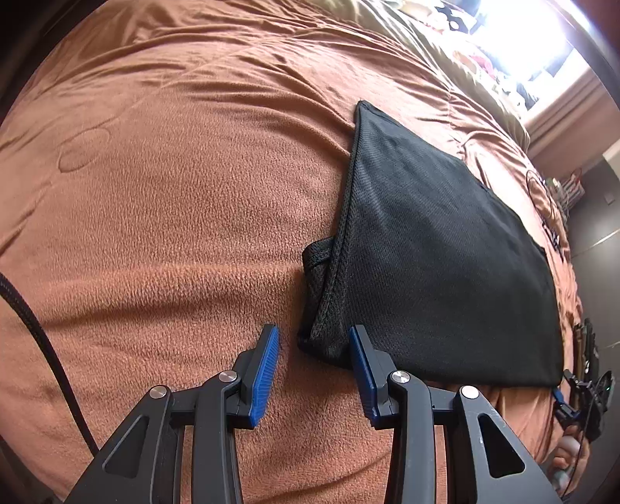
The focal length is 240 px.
[request] How much farther than the point at (166, 394) is the point at (261, 428) from the camera? A rough figure will do. Reply in plain English.
[reply] The point at (261, 428) is 3 centimetres farther back.
[request] How much farther than the point at (292, 461) is the point at (233, 153) from the camera? A rough figure will do. Reply in plain English.
[reply] The point at (233, 153) is 6 centimetres farther back.
[request] Compute the depth of the point at (163, 251) in camera coordinates. A rough figure will do. Reply in plain English.
[reply] The depth is 11 centimetres.
[request] For this image, is the point at (201, 214) less than 5.7 centimetres away from the camera? (yes/no)
[reply] no
[request] Estimate the camera's range to the point at (144, 212). A rough figure will do. Reply in plain English.
[reply] Roughly 11 centimetres.
[request] Using depth, how far is the point at (201, 214) from the point at (163, 251)? A rough figure will do. Reply in plain English.
[reply] About 3 centimetres apart.
